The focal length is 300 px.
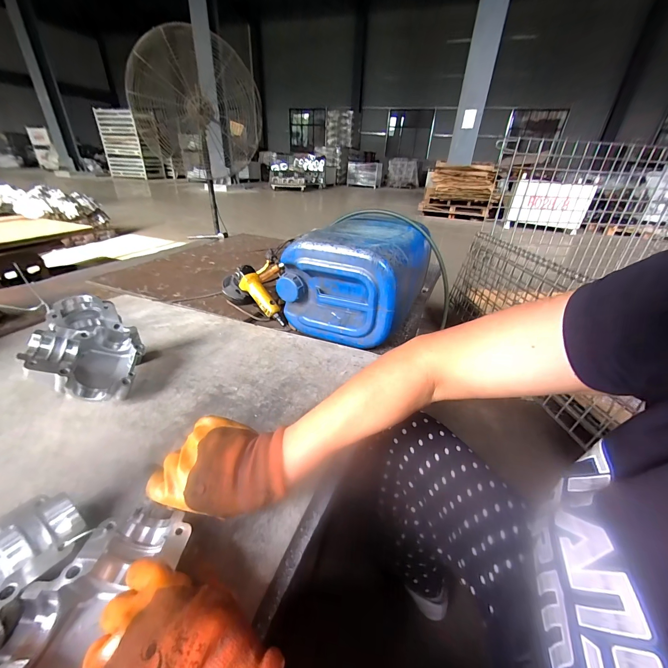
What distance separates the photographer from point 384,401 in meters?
0.322

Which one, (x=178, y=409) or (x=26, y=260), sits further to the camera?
(x=26, y=260)

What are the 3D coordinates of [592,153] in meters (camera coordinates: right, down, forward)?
(1.132, -0.791, 1.316)

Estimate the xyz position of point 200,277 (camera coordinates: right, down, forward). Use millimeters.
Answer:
(-472, -200, 1061)

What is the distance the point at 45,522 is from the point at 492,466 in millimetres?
558

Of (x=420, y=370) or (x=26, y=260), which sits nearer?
(x=420, y=370)

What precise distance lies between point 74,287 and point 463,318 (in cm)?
151.7

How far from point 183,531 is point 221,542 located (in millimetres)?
47

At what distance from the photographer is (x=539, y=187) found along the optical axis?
1394 mm

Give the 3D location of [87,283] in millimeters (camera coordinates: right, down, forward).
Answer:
(-761, -156, 928)

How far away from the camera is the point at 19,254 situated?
63.94 inches

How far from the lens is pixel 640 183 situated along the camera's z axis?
1481 mm

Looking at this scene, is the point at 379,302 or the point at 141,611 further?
the point at 379,302

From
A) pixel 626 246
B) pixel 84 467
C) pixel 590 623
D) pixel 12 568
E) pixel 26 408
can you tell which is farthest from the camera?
pixel 626 246

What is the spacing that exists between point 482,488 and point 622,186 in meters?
1.780

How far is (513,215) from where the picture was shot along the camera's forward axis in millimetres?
1492

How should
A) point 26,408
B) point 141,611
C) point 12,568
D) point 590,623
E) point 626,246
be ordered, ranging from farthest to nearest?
point 626,246, point 26,408, point 12,568, point 141,611, point 590,623

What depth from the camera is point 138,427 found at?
0.466 m

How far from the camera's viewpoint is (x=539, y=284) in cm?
104.8

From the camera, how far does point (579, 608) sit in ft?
0.579

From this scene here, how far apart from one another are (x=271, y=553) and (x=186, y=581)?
0.105 metres

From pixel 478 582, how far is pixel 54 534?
0.508 meters

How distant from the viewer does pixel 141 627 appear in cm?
20.8
